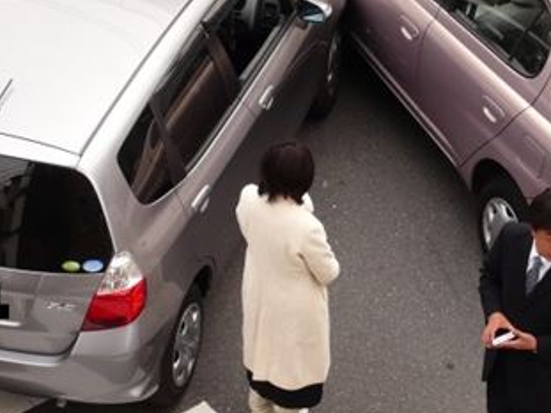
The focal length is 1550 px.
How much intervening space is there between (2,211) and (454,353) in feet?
8.03

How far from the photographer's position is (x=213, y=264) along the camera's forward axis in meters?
7.57

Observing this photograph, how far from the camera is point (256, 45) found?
8027mm

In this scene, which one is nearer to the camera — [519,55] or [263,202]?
[263,202]

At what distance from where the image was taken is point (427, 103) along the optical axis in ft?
28.0

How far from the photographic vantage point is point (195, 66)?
24.1 feet

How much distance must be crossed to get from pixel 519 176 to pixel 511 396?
180cm

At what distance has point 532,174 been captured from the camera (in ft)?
25.1

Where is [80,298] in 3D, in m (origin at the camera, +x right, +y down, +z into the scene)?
(-0.83, 0.39, 6.62)

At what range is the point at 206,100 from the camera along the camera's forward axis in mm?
7418

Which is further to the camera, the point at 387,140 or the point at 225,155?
the point at 387,140

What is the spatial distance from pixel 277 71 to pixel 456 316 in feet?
5.16

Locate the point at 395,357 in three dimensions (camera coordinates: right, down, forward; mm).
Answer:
(597, 746, 7665)

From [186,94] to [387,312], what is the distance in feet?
5.25

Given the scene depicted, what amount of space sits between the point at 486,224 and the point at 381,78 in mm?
1322

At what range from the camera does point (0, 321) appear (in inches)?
264

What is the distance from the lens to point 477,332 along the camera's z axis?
7.80m

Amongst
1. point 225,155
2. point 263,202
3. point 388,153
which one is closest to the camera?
point 263,202

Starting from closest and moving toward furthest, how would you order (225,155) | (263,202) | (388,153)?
(263,202), (225,155), (388,153)

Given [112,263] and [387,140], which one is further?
[387,140]

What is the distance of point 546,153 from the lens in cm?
752

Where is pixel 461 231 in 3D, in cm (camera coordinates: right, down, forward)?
(102, 14, 843)

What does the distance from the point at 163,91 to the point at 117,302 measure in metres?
1.03
